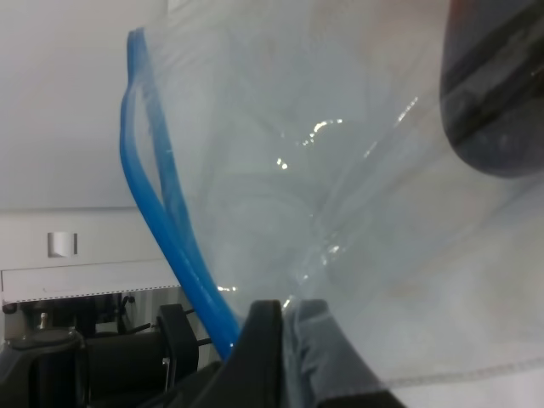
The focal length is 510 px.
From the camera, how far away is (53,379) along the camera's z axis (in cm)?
54.2

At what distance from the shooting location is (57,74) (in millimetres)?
813

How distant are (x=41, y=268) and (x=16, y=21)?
3.145 feet

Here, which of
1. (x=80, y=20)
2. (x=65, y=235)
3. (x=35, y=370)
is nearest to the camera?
(x=35, y=370)

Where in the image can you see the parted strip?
(144,187)

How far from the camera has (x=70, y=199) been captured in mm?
922

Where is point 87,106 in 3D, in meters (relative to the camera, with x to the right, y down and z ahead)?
(-0.299, -0.165, 0.848)

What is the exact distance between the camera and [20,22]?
763 mm

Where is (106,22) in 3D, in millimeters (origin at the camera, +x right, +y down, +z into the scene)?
(-250, -283, 793)

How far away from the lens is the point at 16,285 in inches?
60.95

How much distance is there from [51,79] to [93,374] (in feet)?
1.572

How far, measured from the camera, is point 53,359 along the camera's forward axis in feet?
1.772

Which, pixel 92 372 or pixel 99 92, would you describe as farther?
pixel 99 92

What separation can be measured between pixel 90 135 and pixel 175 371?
1.511ft

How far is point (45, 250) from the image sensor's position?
152.5 centimetres

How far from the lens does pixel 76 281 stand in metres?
1.584

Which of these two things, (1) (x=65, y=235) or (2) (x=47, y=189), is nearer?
(2) (x=47, y=189)

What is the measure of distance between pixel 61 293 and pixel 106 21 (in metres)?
1.046
